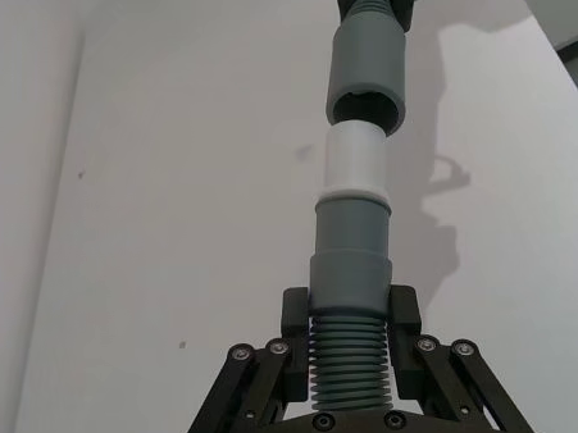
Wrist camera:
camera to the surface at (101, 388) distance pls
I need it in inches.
13.6 inches
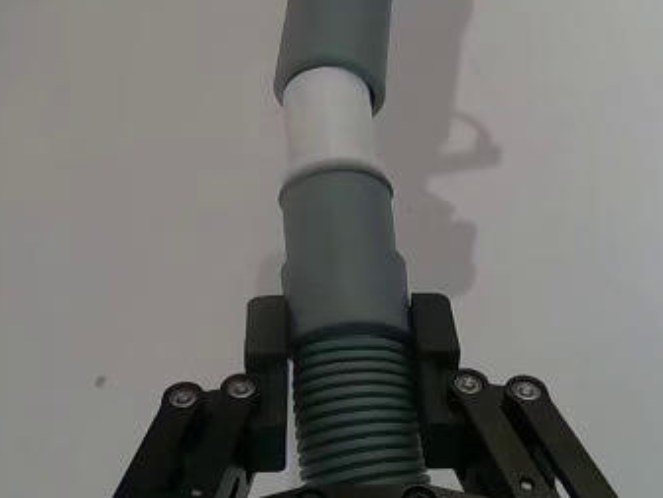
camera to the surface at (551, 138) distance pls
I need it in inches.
12.2 inches
